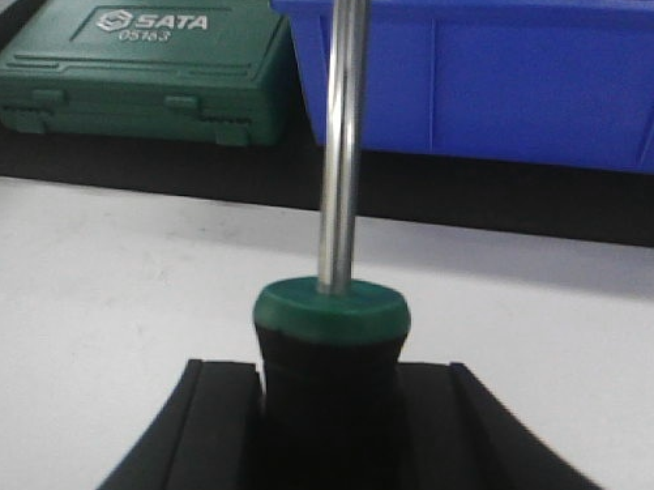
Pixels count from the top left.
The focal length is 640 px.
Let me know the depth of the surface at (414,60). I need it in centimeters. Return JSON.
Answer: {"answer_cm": 58.2}
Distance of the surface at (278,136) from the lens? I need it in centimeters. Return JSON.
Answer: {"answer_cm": 70.3}
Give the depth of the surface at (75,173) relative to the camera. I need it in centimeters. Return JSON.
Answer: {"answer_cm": 75.4}
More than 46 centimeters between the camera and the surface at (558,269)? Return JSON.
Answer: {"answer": true}
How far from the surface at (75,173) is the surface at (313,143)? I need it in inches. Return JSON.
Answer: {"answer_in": 11.2}
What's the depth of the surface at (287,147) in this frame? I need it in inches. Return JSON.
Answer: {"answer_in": 27.8}
